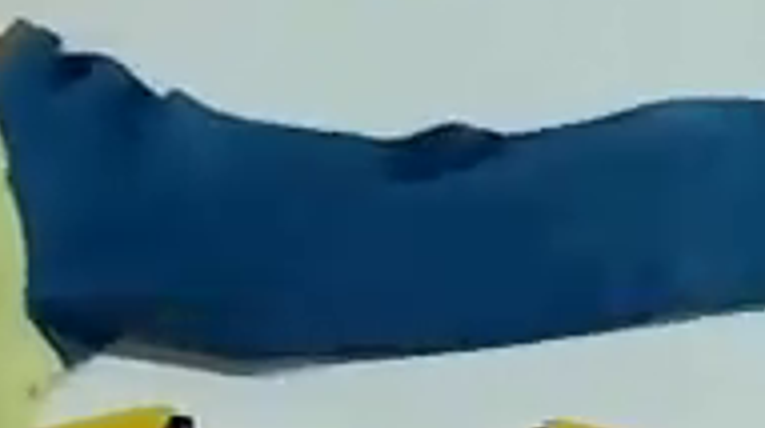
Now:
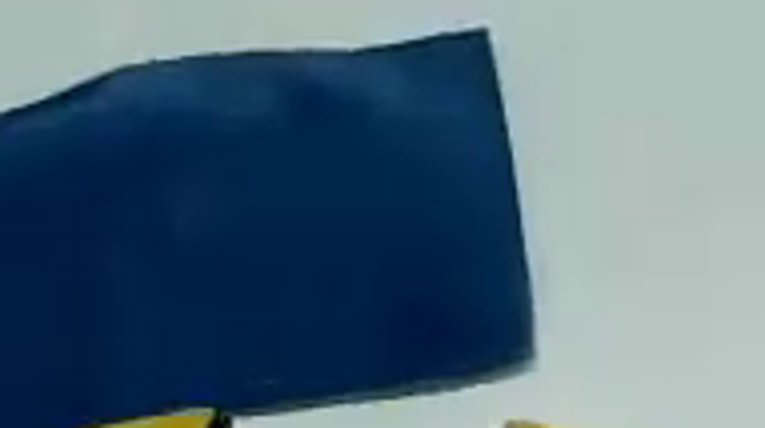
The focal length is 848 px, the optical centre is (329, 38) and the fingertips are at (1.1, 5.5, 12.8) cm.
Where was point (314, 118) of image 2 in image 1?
out of view
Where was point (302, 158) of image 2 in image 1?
out of view
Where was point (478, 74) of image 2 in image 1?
out of view
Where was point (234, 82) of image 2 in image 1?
[738, 121]
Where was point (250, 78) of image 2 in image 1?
[746, 119]
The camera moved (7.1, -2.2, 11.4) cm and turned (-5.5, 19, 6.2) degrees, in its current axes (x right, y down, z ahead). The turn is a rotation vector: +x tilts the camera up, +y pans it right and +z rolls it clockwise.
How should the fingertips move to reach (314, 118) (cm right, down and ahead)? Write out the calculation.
Match in image 1: out of view, so can't triangulate
Estimated depth ~ 19.7 cm
Right of the camera = (x - centre x) * depth / focal length = (314 - 329) * 19.7 / 848 = -0.3 cm
Down from the camera = (y - centre y) * depth / focal length = (118 - 38) * 19.7 / 848 = 1.9 cm
From the fingertips = (right, down, depth) - fingertips = (-0.3, 1.9, 19.7) - (1.1, 5.5, 12.8) = (-1.4, -3.6, 6.9) cm
Is that point where the fingertips would close? no
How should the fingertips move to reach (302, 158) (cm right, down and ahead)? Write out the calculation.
Match in image 1: out of view, so can't triangulate
Estimated depth ~ 19.0 cm
Right of the camera = (x - centre x) * depth / focal length = (302 - 329) * 19.0 / 848 = -0.6 cm
Down from the camera = (y - centre y) * depth / focal length = (158 - 38) * 19.0 / 848 = 2.7 cm
From the fingertips = (right, down, depth) - fingertips = (-0.6, 2.7, 19.0) - (1.1, 5.5, 12.8) = (-1.7, -2.8, 6.2) cm
Is that point where the fingertips would close? no
